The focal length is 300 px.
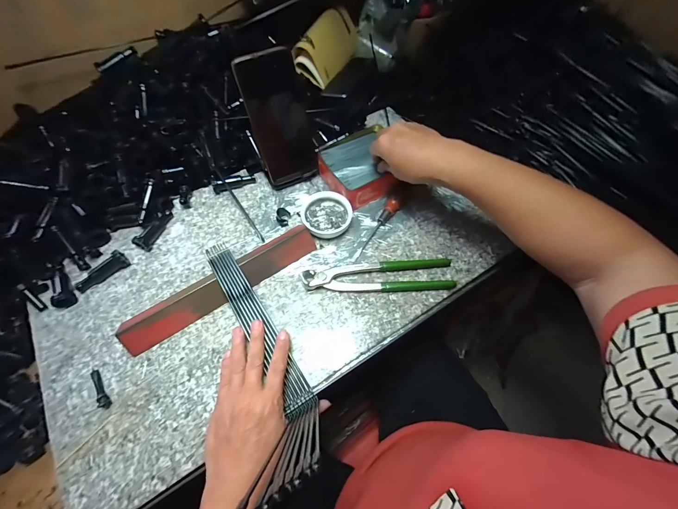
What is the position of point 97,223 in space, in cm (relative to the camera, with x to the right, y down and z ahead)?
(-34.1, -4.3, 42.7)

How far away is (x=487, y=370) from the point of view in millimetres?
1106

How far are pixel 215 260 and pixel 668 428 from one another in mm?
427

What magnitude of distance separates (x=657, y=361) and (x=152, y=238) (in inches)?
21.87

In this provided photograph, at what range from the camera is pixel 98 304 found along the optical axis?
1.306ft

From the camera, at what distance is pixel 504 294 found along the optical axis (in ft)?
2.95

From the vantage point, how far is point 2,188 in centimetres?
39.5

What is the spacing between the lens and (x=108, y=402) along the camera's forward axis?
339 mm

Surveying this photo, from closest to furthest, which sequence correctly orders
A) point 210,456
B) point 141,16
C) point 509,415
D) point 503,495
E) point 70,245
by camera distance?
point 503,495 < point 210,456 < point 70,245 < point 141,16 < point 509,415

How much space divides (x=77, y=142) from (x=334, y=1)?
529 millimetres

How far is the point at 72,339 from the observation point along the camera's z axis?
0.38 metres

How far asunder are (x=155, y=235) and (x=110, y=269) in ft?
0.23

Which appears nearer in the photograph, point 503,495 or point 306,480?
point 503,495

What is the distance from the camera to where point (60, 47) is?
1.455ft

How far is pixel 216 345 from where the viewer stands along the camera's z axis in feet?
1.22

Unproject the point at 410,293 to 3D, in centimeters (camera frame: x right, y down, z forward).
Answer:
(9.5, 5.2, 40.7)

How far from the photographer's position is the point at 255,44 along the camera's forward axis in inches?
21.52

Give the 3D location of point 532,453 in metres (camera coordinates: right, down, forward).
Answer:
(0.149, 0.154, 0.235)

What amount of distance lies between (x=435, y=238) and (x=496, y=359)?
0.86 metres

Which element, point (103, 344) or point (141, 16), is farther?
point (141, 16)

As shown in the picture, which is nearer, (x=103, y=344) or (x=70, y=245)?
(x=103, y=344)

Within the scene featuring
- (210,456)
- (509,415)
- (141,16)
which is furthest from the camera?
(509,415)

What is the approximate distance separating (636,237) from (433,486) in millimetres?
297
